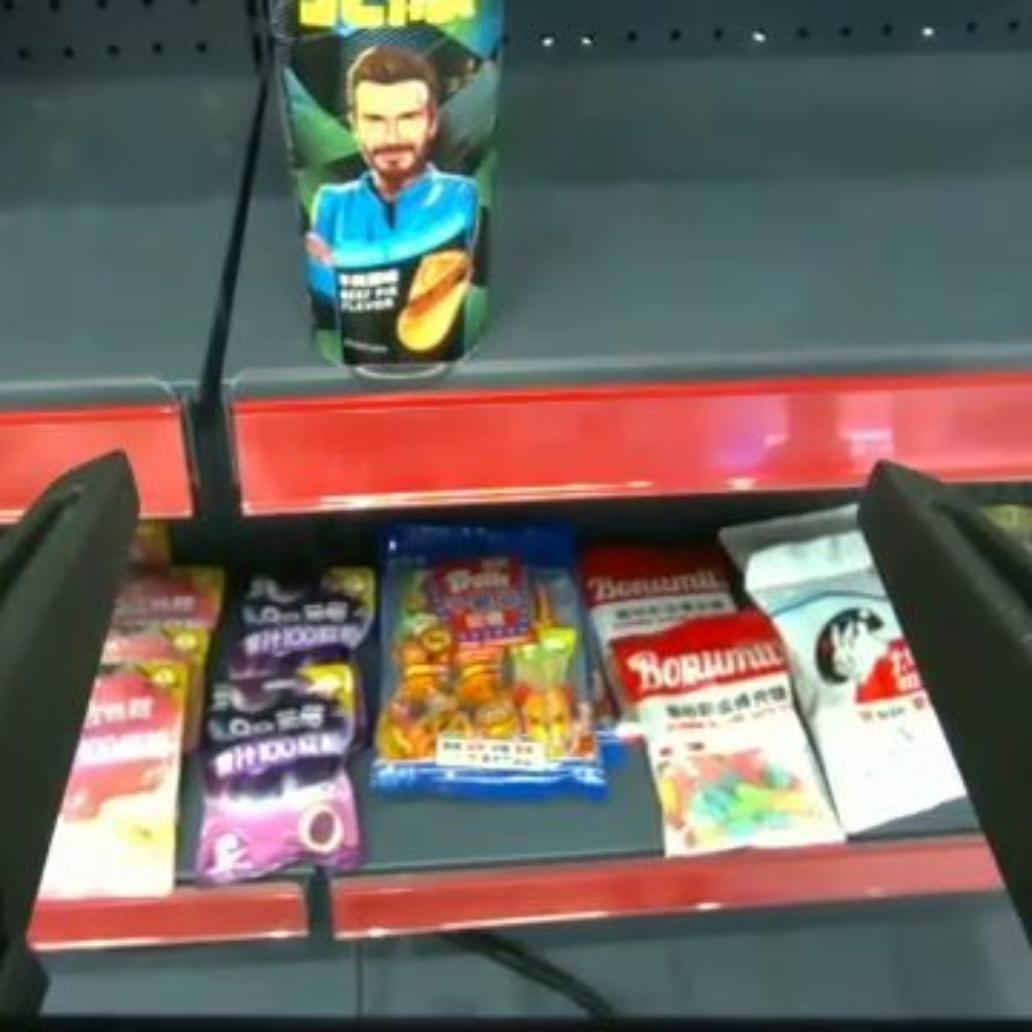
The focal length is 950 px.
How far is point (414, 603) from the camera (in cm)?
74.4
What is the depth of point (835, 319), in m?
0.349
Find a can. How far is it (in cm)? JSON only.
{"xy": [388, 61], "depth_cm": 25.3}
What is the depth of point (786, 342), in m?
0.339
